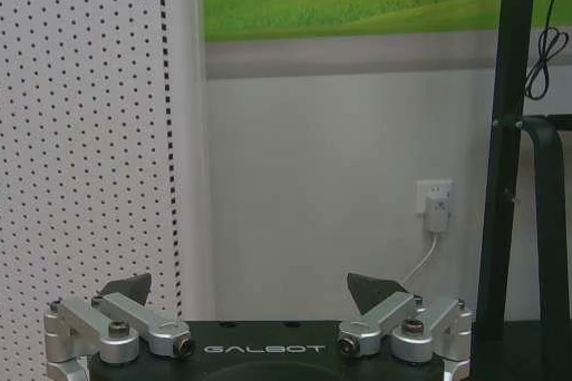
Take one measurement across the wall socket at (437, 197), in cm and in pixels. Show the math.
Actual span ≈ 7.9 cm
Opposite edges: (416, 197), (451, 197)
Span in pixels = 451 − 416 = 35 px
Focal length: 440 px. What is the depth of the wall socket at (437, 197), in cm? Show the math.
Distance from the camera = focal length × actual span ÷ span in pixels = 440 × 7.9 ÷ 35 = 99.3 cm
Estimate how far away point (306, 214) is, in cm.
107.4
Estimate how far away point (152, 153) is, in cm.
52.7
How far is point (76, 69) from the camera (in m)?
0.511
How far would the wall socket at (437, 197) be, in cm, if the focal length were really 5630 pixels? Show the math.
Distance from the camera = focal length × actual span ÷ span in pixels = 5630 × 7.9 ÷ 35 = 1270.8 cm
